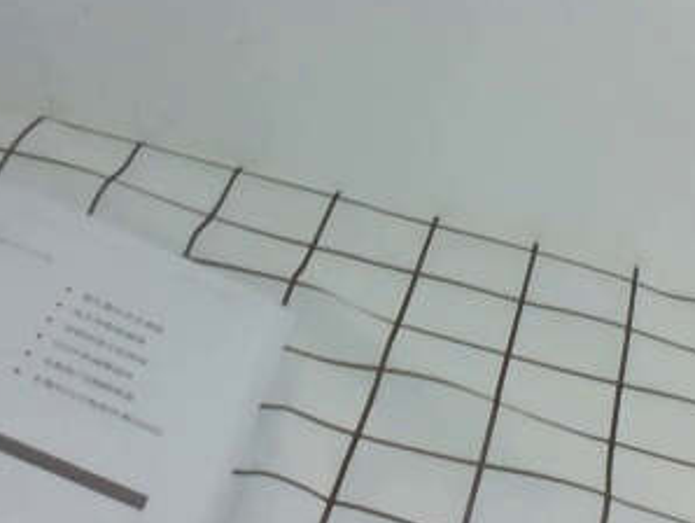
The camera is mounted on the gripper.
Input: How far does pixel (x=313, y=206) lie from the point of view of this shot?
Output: 644 millimeters
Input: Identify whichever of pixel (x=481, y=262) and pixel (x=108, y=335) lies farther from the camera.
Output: Pixel (x=481, y=262)
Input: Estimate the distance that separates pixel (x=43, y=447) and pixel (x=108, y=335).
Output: 66 millimeters
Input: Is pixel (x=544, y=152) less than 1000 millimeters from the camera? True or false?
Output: True
